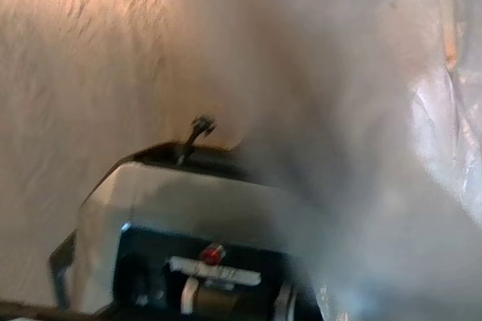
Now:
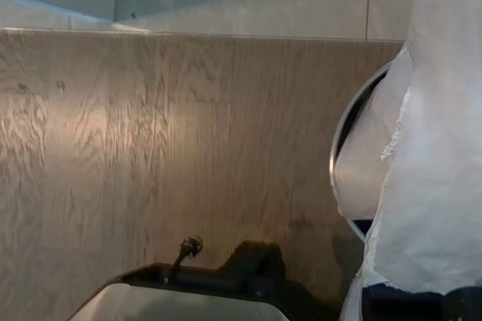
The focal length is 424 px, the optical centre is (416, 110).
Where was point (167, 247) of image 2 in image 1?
[182, 121]
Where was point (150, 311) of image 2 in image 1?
[166, 190]
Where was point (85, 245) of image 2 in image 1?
[102, 116]
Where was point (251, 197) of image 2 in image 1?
[264, 72]
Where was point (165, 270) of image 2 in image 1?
[179, 149]
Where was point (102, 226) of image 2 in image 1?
[115, 98]
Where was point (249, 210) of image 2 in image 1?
[262, 85]
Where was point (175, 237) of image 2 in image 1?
[189, 112]
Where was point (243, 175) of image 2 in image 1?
[252, 48]
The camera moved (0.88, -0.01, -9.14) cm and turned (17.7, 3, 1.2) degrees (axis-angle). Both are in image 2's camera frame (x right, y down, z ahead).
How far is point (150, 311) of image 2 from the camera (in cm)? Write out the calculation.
Same point in image 1: (166, 190)
Lens distortion: small
With the camera's turn undone = (166, 190) rotated by (-17.7, -3, -1.2) degrees = (105, 352)
Parallax in x = 105 − 150 = -45 px
Pixels from centre = 105 − 416 = -311 px
Depth = (focal length × move right − pixels from centre × move ahead) ÷ parallax = (424 × 0.88 − (-311) × (-9.14)) ÷ (-45) = (373.12 − 2842.54) ÷ (-45) = -2469.42 ÷ (-45) = 54.9 cm
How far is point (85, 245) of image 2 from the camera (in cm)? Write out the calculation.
Same point in image 1: (102, 116)
Lens distortion: too large to triangulate
Depth by eye ≈ 83.3 cm
